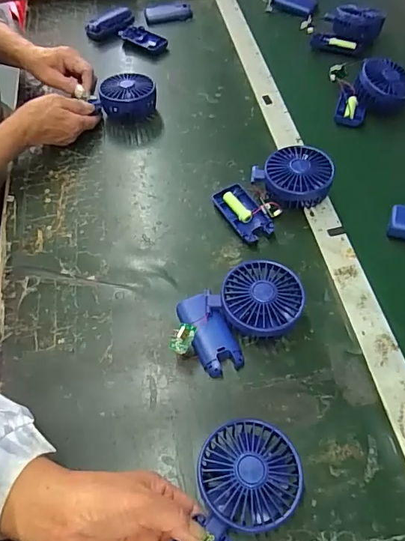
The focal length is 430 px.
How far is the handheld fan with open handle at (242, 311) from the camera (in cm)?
46.8
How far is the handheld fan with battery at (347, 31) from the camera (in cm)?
78.8
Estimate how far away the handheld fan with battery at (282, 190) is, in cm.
56.7
